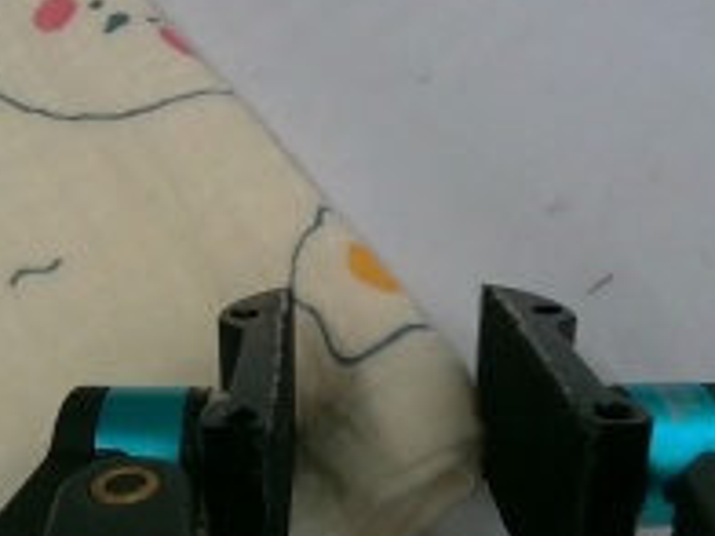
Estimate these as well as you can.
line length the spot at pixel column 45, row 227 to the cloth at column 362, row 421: 6 cm.
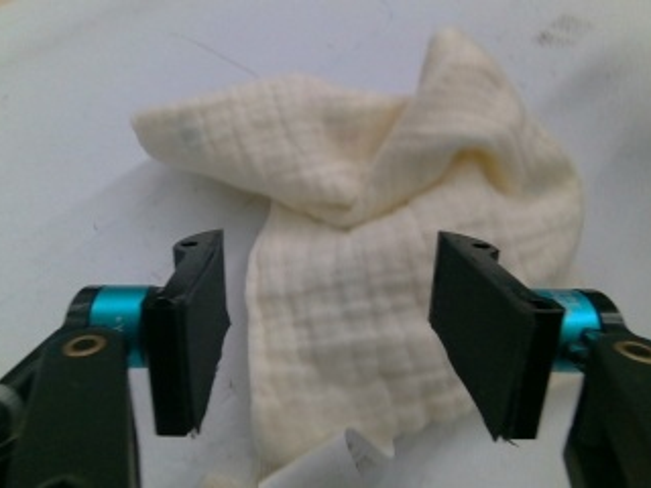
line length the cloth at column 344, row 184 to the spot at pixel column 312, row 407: 8 cm.
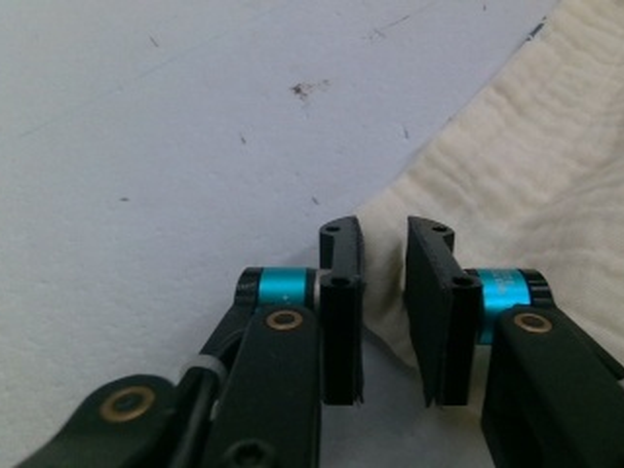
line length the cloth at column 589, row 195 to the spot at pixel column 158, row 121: 13 cm.
